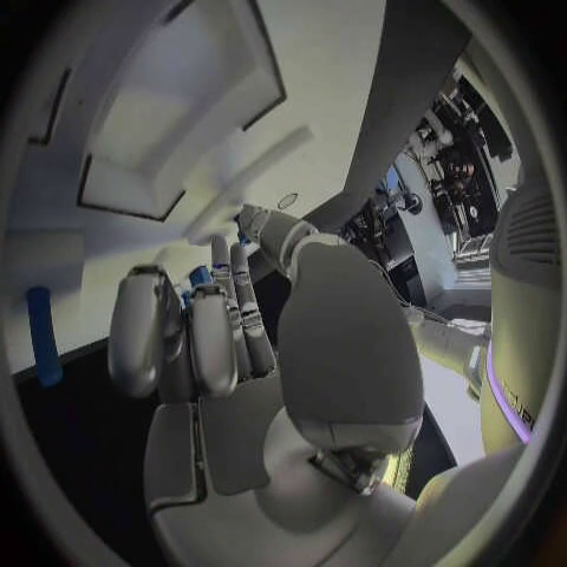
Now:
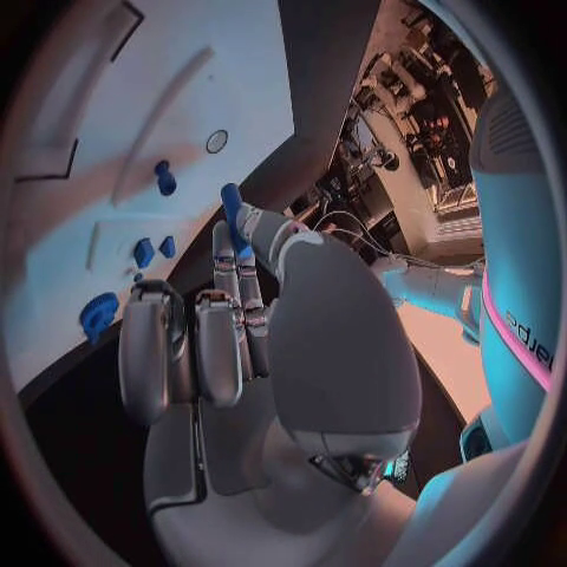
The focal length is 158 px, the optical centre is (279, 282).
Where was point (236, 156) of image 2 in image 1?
[295, 210]
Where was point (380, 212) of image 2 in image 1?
[401, 254]
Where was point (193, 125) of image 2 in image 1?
[275, 188]
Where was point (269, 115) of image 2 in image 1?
[330, 181]
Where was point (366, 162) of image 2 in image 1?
[391, 204]
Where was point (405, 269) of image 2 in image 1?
[421, 322]
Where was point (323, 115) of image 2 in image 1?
[367, 177]
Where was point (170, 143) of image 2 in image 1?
[253, 199]
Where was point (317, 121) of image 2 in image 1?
[361, 181]
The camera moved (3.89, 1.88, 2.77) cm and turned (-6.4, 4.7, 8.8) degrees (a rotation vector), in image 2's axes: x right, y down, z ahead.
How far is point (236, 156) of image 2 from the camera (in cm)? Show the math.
Match in image 1: (295, 210)
Lens distortion: too large to triangulate
Depth by eye ≈ 15.1 cm
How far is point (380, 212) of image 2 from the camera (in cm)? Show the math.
Match in image 1: (401, 254)
Lens distortion: too large to triangulate
Depth by eye ≈ 122.0 cm
